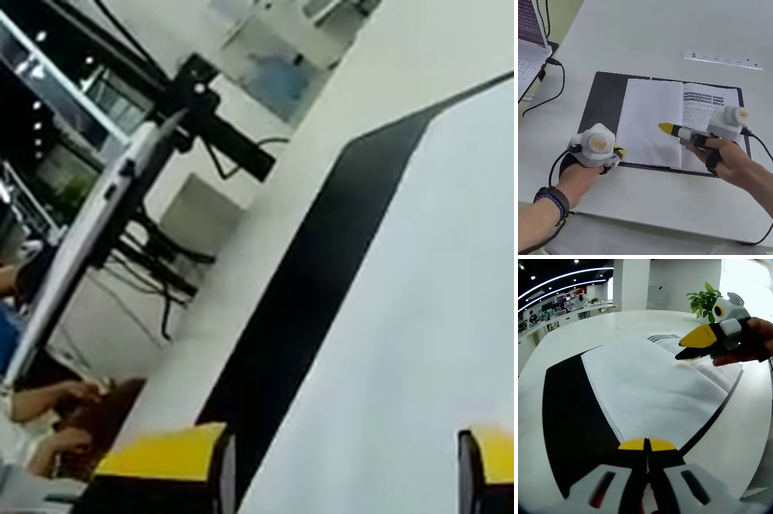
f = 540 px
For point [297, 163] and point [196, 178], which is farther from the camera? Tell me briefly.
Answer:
Farther: point [196, 178]
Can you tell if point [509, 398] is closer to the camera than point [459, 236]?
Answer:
Yep.
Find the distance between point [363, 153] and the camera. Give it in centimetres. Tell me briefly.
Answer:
About 37.7 cm from the camera.
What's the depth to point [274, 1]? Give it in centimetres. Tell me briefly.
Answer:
Estimated at 318.5 cm.
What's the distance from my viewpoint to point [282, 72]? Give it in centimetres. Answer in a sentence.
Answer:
The depth is 386.6 cm.
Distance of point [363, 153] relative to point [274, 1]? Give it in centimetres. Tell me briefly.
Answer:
Close to 321.7 cm.
